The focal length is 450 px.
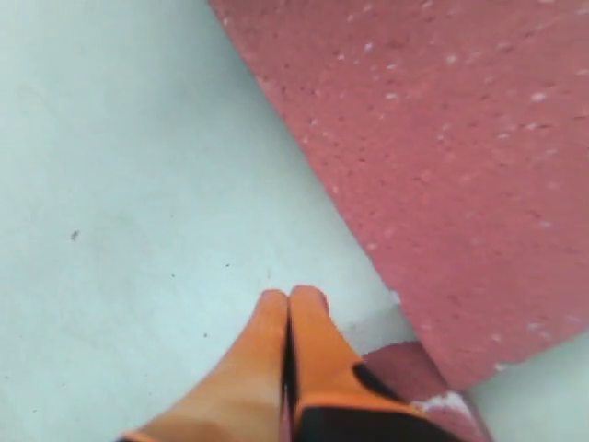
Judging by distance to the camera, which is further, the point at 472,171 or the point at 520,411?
the point at 520,411

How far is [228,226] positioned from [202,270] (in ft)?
0.08

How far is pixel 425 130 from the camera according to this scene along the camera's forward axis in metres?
0.13

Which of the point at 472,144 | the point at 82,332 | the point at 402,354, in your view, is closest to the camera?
the point at 472,144

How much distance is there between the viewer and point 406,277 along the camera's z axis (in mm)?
142

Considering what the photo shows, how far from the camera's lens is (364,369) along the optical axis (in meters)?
0.08

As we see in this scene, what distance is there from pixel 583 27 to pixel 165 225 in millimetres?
163

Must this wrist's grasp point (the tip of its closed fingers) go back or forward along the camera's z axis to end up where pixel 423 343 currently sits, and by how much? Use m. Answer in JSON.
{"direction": "forward", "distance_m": 0.027}

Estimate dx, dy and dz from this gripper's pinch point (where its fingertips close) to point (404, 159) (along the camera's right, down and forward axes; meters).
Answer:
(0.033, -0.044, 0.014)

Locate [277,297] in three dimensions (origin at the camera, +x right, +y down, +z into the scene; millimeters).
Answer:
(-4, 23, 108)

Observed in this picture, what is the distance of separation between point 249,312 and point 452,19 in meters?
0.14

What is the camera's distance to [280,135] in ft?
0.60

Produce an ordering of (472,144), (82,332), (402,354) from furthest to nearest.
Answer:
1. (82,332)
2. (402,354)
3. (472,144)

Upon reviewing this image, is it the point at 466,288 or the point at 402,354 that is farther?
the point at 402,354

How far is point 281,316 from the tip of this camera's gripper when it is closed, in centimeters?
2.3

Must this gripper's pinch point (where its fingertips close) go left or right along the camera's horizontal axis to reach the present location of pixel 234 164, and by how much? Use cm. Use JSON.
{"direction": "left", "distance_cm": 2.4}

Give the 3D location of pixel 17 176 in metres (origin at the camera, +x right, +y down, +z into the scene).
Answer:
(-0.121, -0.011, 0.201)

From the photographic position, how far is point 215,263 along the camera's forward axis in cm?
20.0

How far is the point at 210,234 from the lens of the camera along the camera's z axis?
19.6cm

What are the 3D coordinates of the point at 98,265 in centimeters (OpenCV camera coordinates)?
(-8.8, 2.9, 20.7)

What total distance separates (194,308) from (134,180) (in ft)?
0.21

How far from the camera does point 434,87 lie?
0.13 m

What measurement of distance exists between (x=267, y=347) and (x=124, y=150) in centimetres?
13.4

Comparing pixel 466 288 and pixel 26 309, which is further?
pixel 26 309

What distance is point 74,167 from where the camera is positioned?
196mm

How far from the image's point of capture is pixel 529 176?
13.0 centimetres

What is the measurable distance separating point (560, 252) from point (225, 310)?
0.13m
